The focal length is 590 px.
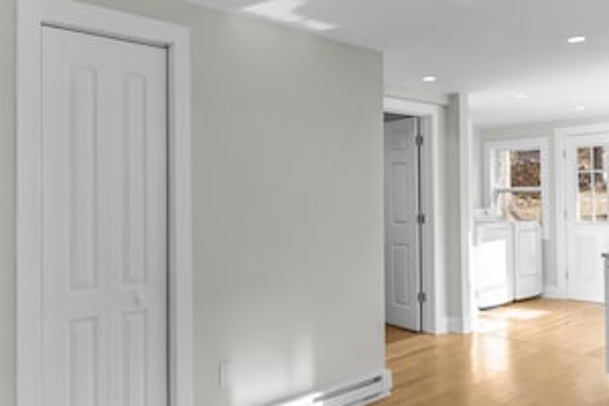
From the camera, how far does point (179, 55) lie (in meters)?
2.86

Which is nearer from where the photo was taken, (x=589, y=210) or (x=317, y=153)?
(x=317, y=153)

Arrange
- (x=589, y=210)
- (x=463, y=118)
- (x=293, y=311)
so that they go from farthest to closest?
(x=589, y=210)
(x=463, y=118)
(x=293, y=311)

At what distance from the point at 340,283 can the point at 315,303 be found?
0.82 feet

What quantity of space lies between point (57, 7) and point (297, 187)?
5.28ft

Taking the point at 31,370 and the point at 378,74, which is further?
the point at 378,74

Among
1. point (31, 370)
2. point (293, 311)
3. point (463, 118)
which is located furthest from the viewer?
point (463, 118)

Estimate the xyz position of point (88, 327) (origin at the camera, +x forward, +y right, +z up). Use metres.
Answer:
(2.59, -0.98, -0.56)

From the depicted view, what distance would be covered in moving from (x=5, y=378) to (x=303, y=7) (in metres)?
2.26

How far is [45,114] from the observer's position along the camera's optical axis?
8.02 feet

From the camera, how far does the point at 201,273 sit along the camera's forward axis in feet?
9.75

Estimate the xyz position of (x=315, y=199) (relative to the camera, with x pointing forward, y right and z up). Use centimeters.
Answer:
(357, 5, 2)

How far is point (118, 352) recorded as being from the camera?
2689 mm

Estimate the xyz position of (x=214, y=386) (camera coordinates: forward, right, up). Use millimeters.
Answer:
(3004, -475, -947)

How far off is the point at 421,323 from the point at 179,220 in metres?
3.59

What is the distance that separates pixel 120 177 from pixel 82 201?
0.22 metres

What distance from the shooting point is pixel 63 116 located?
2.50 meters

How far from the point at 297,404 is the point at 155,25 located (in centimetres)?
217

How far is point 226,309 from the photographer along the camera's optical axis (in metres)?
3.07

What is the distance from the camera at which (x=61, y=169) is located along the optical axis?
2497mm

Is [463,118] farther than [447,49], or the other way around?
[463,118]

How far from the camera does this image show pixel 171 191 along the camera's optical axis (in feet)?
9.39

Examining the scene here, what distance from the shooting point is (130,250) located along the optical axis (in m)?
2.74
